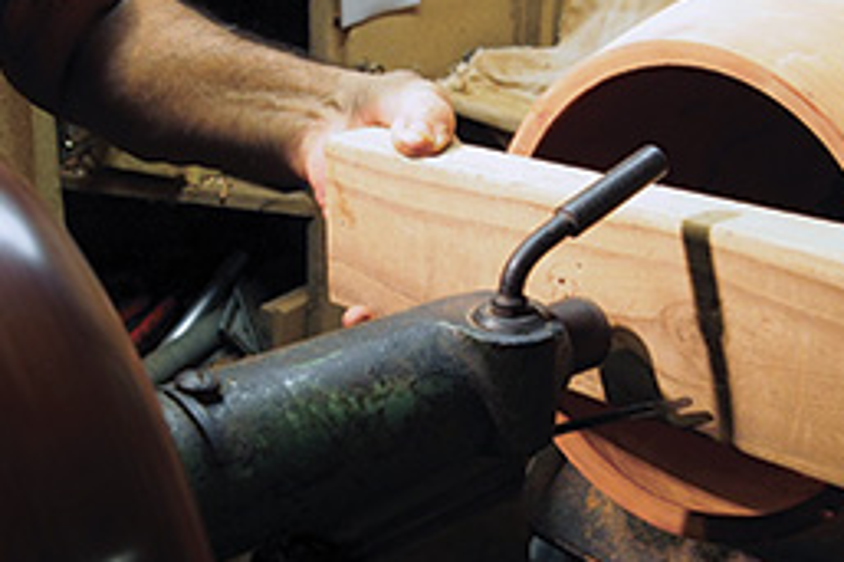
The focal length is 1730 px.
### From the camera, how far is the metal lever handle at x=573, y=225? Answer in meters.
That's 0.774 m.

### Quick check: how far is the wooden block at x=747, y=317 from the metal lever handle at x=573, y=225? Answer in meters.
Somewhere around 0.107 m.

